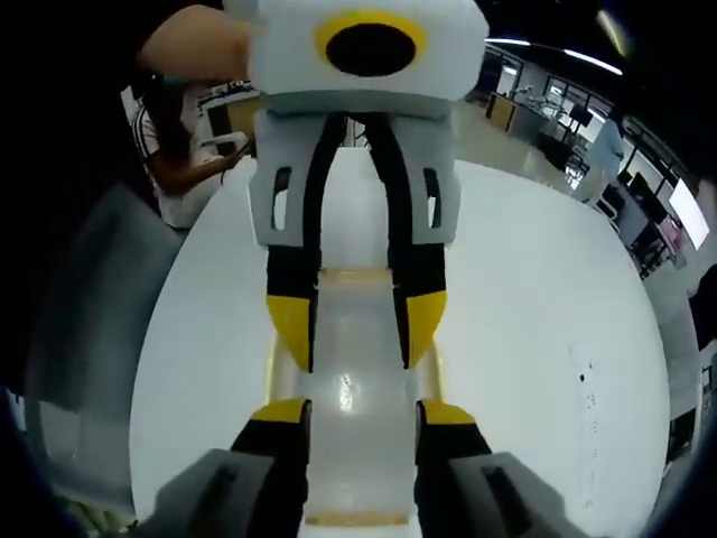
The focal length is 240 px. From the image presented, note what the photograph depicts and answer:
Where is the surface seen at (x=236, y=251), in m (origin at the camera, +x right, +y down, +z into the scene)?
(-0.166, -0.048, 0.285)

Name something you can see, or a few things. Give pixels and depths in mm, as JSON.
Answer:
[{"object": "container", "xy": [353, 370], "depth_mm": 214}]

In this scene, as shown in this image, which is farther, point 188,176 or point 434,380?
point 188,176

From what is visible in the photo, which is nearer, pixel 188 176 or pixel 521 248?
pixel 521 248

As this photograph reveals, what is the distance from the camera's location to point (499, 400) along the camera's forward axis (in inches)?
7.75

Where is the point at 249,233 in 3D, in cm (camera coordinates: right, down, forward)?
(-15.8, -7.6, 30.4)

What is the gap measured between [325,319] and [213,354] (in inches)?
5.15

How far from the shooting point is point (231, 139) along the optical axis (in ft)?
2.634

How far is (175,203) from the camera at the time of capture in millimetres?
657

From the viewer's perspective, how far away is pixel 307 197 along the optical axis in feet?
0.317

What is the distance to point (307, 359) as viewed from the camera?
0.388 feet

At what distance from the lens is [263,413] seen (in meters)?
0.087

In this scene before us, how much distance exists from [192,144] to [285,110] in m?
0.954

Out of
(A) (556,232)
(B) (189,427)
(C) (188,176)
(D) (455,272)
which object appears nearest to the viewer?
(B) (189,427)

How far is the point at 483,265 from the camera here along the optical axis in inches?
11.55

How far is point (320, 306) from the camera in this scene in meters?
0.249

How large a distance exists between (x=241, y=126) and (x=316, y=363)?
1.940 metres

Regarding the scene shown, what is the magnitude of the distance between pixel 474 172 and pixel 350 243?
0.374 metres
